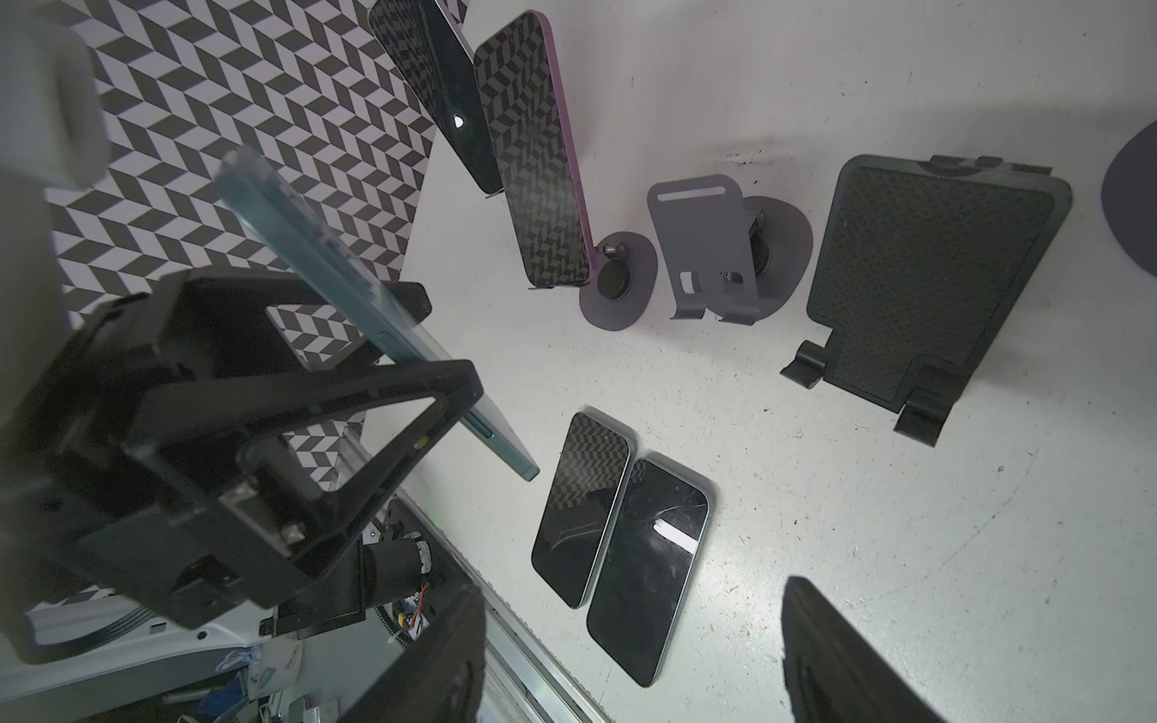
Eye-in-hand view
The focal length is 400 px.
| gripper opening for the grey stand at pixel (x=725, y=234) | 10 centimeters |
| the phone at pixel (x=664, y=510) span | 14 centimeters |
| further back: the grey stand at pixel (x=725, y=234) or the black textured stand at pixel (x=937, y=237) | the grey stand |
